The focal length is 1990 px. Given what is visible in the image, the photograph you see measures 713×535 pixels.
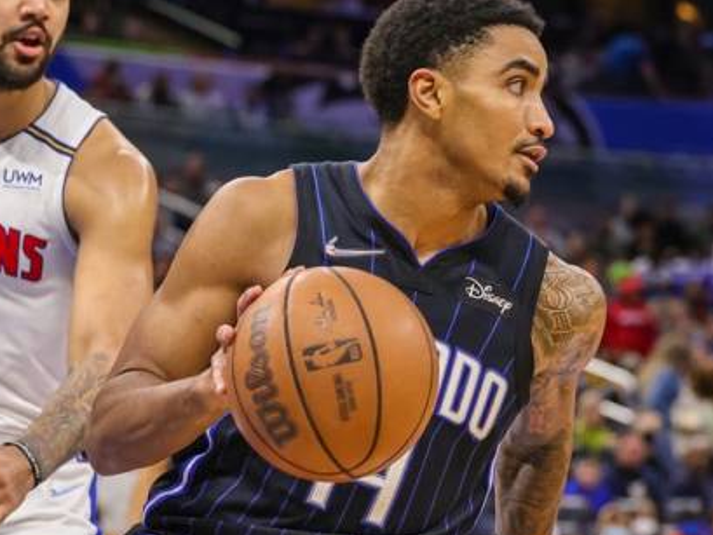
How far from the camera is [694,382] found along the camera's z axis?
50.6 feet

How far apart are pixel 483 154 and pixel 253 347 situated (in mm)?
796

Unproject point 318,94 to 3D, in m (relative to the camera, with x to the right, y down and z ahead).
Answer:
(-0.48, -2.18, 25.10)

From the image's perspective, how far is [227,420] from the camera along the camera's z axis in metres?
3.73

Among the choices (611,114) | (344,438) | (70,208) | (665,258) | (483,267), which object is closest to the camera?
(344,438)

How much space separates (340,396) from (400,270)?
0.57m

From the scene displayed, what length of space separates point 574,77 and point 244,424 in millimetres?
25796

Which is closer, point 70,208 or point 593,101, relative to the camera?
point 70,208

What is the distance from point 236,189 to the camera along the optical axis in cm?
374

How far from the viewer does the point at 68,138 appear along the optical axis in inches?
184

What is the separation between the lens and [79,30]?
83.5 feet

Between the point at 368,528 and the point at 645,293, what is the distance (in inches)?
670

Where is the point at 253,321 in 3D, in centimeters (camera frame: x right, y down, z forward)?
(-17, 9, 328)

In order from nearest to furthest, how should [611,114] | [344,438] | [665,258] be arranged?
[344,438] < [665,258] < [611,114]

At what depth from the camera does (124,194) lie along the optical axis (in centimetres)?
457

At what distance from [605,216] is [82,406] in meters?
18.6

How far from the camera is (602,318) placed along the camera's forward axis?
402 cm

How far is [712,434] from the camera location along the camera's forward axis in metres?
15.1

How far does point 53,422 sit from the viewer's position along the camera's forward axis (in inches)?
163

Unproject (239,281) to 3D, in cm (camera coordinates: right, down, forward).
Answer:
(-22, 3, 369)

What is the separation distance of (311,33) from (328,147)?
8.94 metres

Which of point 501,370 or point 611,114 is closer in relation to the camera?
point 501,370

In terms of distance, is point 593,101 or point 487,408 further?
point 593,101
